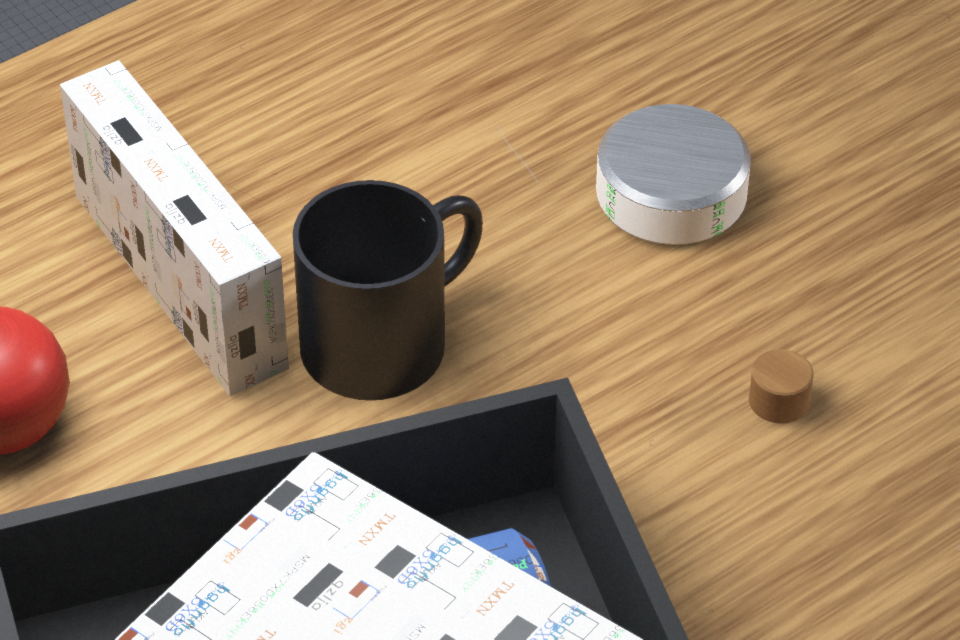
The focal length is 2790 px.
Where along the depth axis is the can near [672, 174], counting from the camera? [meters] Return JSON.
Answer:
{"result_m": 1.54}
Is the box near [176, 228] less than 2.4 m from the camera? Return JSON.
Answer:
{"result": true}
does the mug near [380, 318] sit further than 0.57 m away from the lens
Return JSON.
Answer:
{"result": true}
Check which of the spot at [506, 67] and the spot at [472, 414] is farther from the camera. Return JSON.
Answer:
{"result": "spot at [506, 67]"}
